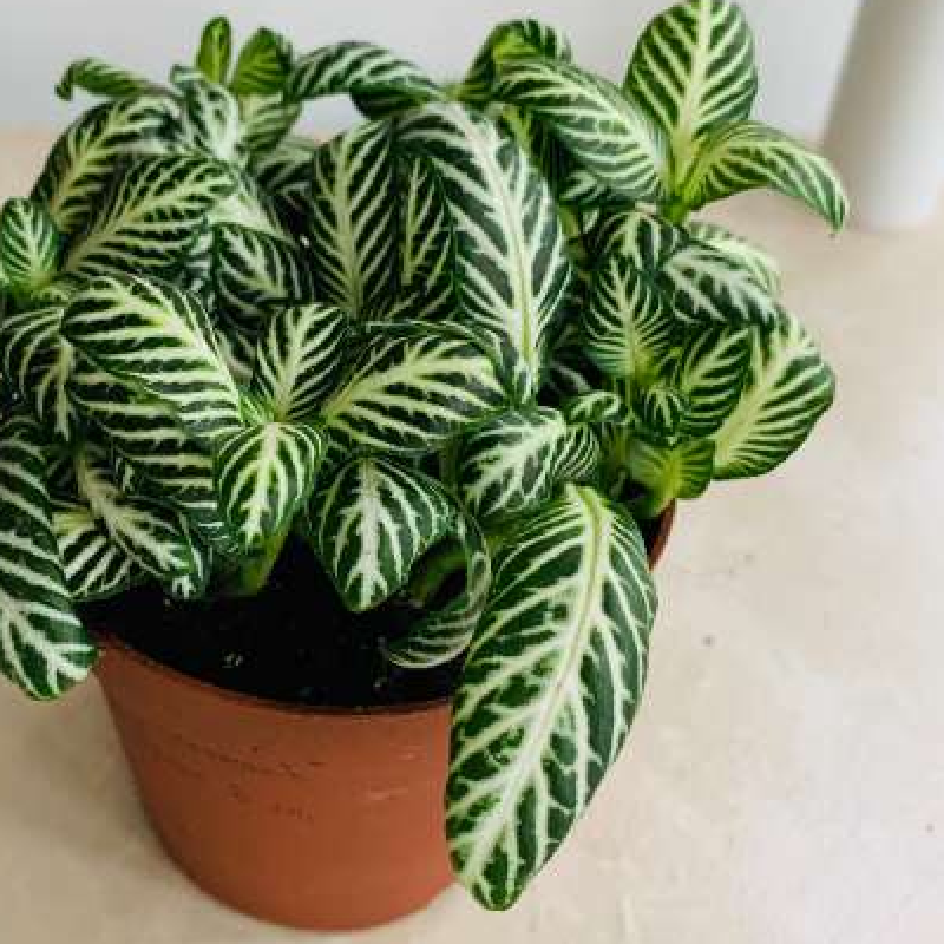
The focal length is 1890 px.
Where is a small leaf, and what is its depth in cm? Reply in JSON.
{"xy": [5, 569], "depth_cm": 36.9}
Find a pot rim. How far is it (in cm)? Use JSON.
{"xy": [293, 706], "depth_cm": 39.1}
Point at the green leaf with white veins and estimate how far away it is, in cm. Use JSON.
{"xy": [546, 690], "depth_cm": 34.1}
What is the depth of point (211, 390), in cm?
35.3
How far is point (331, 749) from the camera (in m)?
0.401
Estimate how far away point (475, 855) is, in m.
0.336
